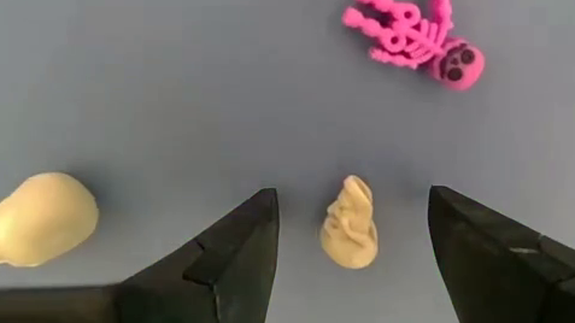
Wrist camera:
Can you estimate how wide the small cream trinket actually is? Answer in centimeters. 1.3
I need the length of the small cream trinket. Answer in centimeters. 2.5
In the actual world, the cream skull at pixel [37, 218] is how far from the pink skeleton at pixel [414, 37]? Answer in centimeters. 9.6
